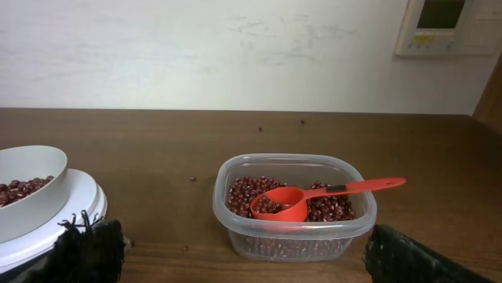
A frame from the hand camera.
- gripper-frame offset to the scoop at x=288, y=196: right: 1.7 inches, then down: 4.0 inches, then forward: 6.2 inches
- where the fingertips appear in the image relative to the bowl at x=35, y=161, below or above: below
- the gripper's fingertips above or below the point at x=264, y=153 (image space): below
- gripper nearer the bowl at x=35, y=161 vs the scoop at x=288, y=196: scoop
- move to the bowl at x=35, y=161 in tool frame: left: 10.2 inches, then down: 3.0 inches, then forward: 7.6 inches
